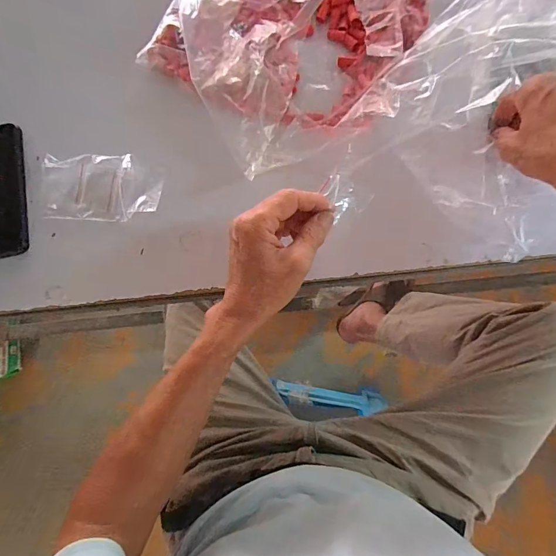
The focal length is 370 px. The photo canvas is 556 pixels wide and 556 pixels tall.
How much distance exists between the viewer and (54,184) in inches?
16.82

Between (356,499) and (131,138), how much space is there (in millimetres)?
452

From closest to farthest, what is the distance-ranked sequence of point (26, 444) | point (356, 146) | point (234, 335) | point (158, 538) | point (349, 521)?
1. point (234, 335)
2. point (349, 521)
3. point (356, 146)
4. point (158, 538)
5. point (26, 444)

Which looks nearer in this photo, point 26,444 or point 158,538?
point 158,538

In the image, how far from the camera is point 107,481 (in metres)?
0.319

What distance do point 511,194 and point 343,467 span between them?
0.342 meters

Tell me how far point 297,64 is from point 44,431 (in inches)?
58.10

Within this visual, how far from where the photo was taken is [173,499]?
17.61 inches

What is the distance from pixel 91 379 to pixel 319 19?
1305 millimetres

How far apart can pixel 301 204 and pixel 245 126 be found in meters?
0.141

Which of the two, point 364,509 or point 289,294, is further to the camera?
point 364,509

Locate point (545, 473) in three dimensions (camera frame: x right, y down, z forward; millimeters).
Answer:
(355, 259, 487)

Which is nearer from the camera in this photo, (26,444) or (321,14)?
(321,14)

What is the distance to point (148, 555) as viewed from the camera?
43.8 cm

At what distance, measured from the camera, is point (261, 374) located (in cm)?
60.6

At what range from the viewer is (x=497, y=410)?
0.479m

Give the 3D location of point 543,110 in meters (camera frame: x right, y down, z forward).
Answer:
(0.220, -0.138, 0.303)

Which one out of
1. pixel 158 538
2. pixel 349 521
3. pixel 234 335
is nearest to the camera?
pixel 234 335

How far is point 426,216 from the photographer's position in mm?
386

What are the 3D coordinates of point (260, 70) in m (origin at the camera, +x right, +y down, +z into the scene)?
(-0.018, -0.217, 0.383)

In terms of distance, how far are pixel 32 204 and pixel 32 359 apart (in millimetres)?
1029

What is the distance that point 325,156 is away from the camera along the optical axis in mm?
395

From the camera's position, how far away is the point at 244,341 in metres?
0.316
